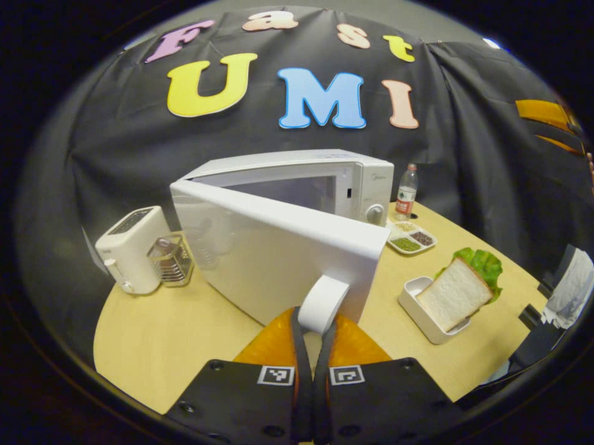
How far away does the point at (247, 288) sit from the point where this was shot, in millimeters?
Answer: 242 millimeters
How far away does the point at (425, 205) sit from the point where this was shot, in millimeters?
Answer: 854 millimeters
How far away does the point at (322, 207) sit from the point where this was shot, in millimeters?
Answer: 526 millimeters
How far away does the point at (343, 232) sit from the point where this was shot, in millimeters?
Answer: 121 millimeters
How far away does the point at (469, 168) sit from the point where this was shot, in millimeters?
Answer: 676 millimeters
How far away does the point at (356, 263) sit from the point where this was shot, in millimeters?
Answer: 115 millimeters
